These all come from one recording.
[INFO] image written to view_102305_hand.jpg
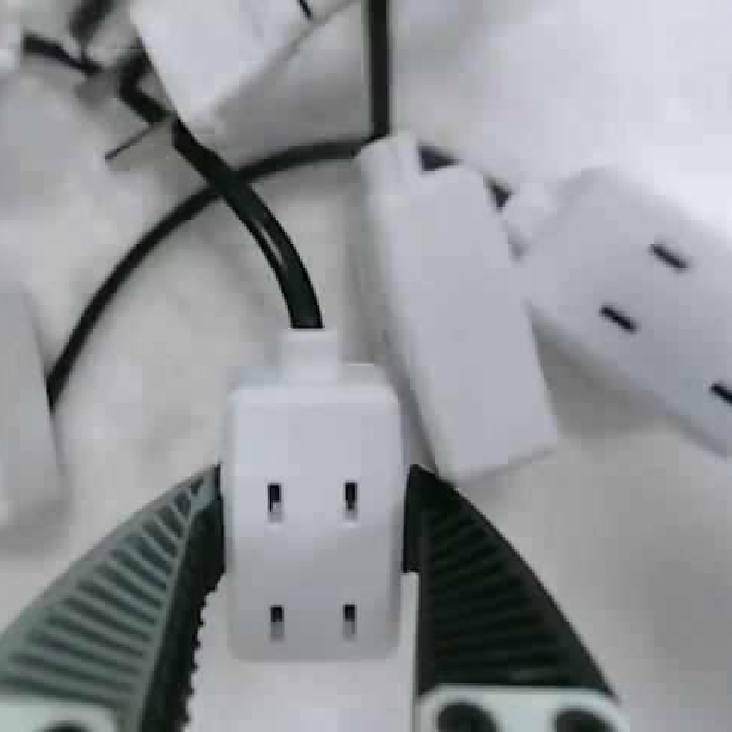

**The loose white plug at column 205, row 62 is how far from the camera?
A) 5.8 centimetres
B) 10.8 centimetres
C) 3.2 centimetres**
B)

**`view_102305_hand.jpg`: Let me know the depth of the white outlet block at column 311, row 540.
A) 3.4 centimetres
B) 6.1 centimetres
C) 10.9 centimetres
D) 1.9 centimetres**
C)

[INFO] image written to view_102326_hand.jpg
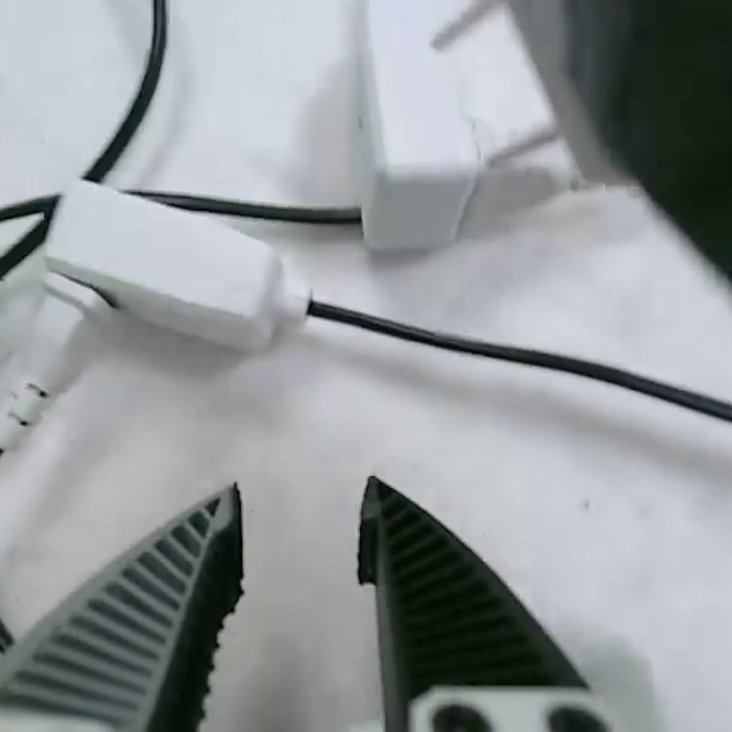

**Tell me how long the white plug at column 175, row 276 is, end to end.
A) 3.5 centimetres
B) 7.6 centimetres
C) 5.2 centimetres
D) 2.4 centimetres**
C)

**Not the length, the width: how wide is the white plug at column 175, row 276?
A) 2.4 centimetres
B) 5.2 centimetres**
A)

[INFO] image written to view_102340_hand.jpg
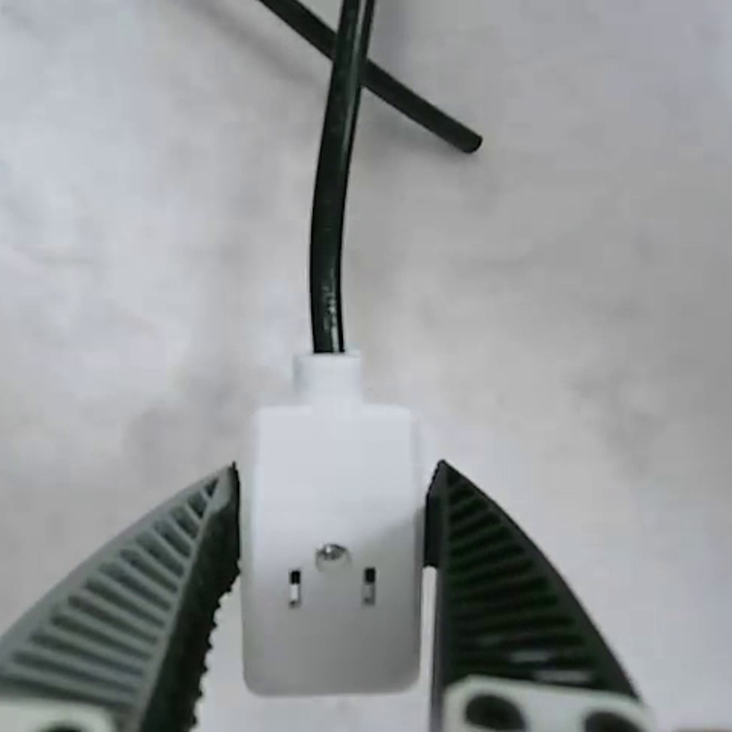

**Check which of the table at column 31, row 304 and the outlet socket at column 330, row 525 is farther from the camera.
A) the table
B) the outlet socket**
A)

